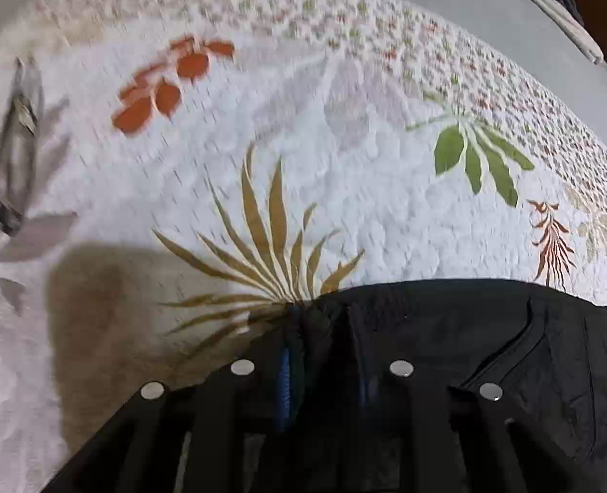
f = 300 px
how far is the spot at pixel x=123, y=171 from the spot at pixel x=331, y=209 in real life
Answer in a sentence.
The spot at pixel x=331, y=209 and the spot at pixel x=123, y=171 sit about 107 mm from each other.
Work out how far the spot at pixel x=425, y=257 is from the spot at pixel x=324, y=49. Answer in a sentence.
Measured point to point, the spot at pixel x=425, y=257 and the spot at pixel x=324, y=49 are 163 mm apart.
nearer the camera? the spot at pixel x=324, y=49 or the spot at pixel x=123, y=171
Answer in a sentence.
For the spot at pixel x=324, y=49 versus the spot at pixel x=123, y=171, closer to the camera is the spot at pixel x=123, y=171.
How far away does the spot at pixel x=379, y=56 sit from the point where this was shot? Answer in a sentence.
Measured from the camera, the spot at pixel x=379, y=56 is 196 mm away.
